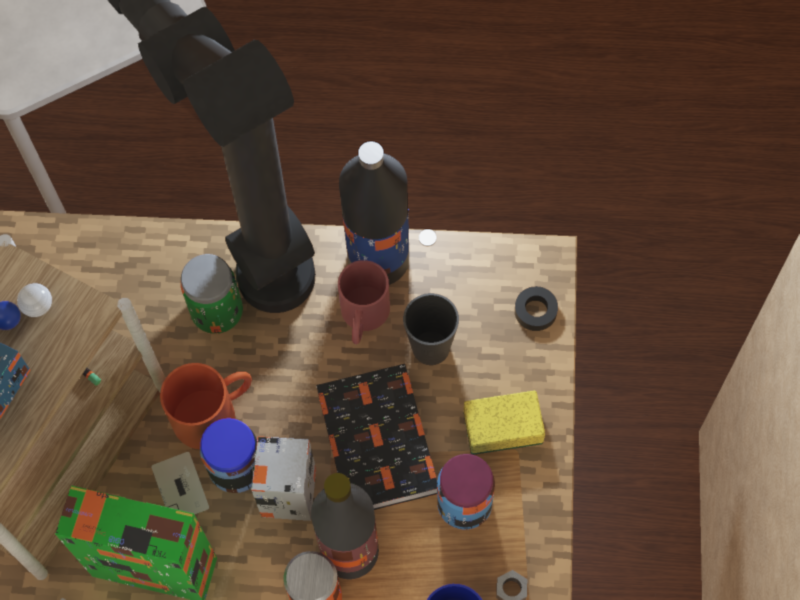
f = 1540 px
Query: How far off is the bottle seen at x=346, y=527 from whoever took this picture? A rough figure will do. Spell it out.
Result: Six feet.
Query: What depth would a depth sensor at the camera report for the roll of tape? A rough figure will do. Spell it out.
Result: Seven feet.
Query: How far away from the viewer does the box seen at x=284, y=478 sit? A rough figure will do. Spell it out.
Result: Six feet.
